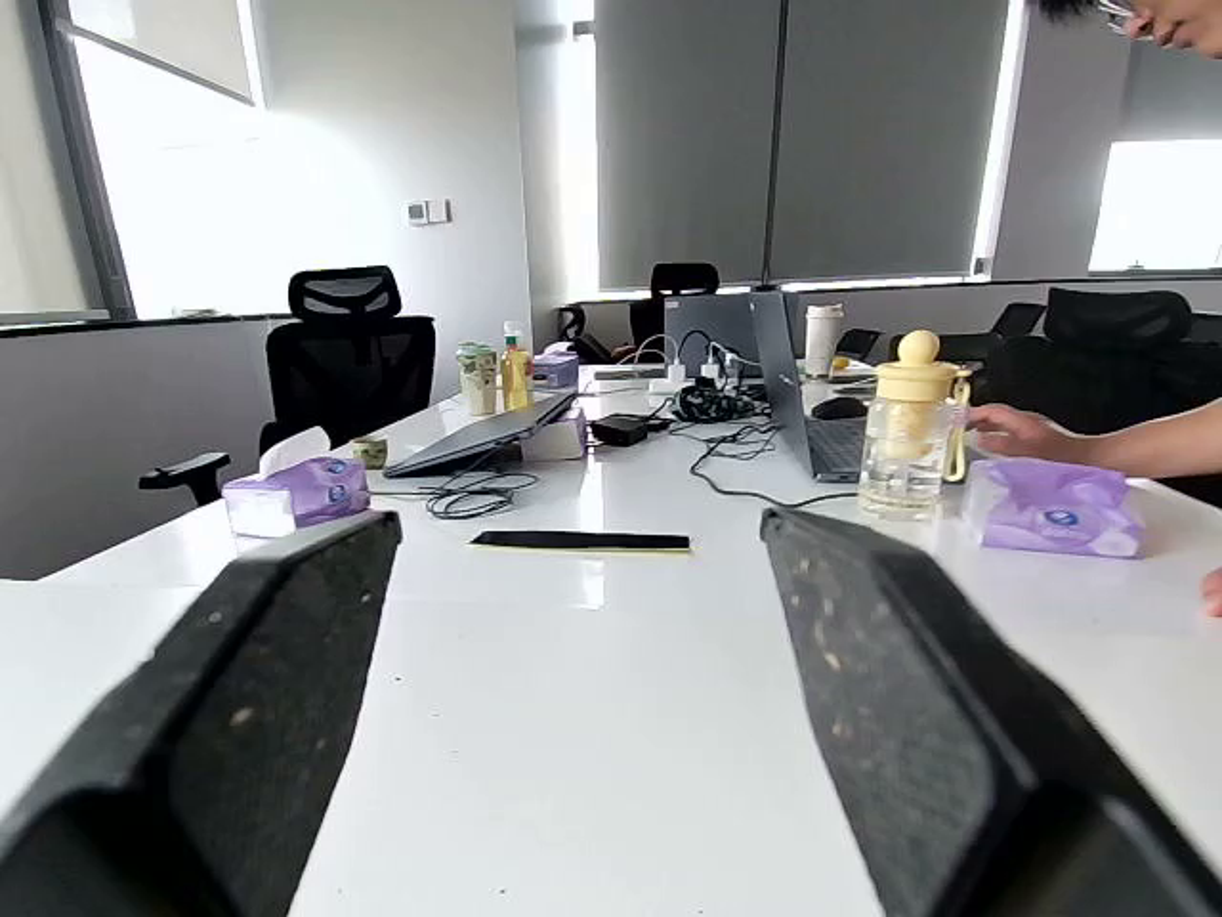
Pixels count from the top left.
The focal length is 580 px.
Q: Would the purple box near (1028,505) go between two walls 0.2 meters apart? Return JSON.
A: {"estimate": true}
